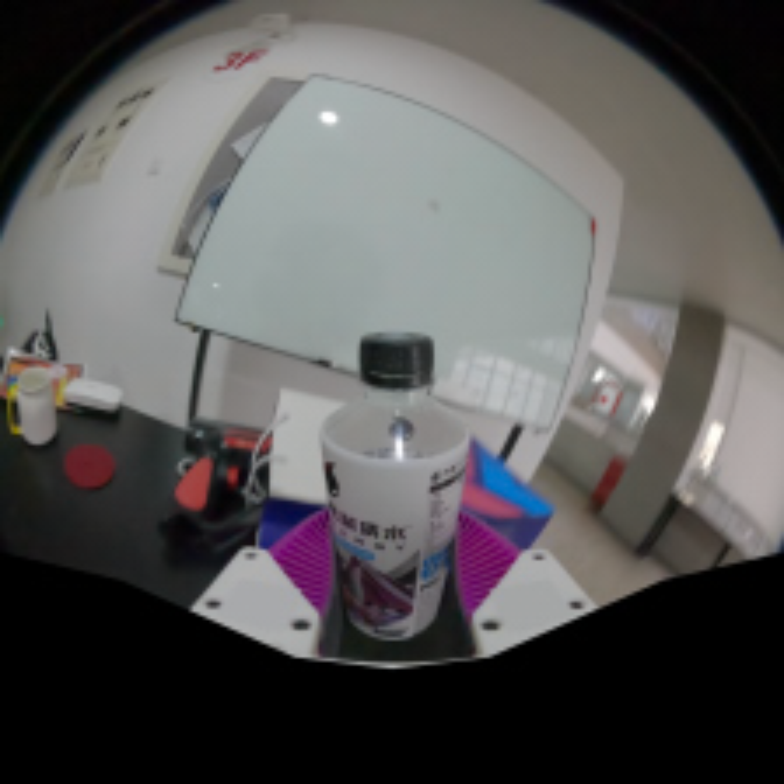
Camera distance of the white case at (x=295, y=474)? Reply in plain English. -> Its depth is about 30.2 cm.
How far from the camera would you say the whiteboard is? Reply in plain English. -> Approximately 67.8 cm.
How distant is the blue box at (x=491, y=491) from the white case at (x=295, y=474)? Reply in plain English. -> The distance is about 27.8 cm.
